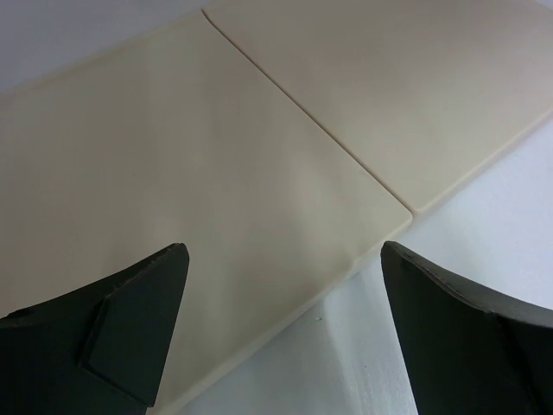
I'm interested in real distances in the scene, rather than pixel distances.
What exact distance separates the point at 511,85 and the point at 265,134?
0.183 metres

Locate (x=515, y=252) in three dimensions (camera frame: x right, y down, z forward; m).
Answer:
(0.144, 0.028, 0.205)

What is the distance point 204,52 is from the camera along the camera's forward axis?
0.862ft

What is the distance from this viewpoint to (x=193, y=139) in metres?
0.219

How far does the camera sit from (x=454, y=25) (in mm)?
276

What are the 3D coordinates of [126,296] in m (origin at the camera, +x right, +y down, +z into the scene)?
(-0.043, 0.025, 0.094)

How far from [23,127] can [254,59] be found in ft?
0.552

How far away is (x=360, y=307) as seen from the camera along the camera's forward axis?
0.625 ft

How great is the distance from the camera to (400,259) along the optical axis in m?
0.123

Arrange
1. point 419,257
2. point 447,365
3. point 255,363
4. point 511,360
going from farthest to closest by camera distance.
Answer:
point 255,363 > point 419,257 > point 447,365 > point 511,360

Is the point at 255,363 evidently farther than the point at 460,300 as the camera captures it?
Yes

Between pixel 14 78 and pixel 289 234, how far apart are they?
273mm

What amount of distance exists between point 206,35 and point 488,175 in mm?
240

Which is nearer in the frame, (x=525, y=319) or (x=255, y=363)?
(x=525, y=319)

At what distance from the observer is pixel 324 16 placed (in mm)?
283

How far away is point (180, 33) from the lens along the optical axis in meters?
0.275

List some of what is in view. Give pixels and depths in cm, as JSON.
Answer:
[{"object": "shelf", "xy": [216, 156], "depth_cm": 21.3}]

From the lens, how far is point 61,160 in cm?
21.2
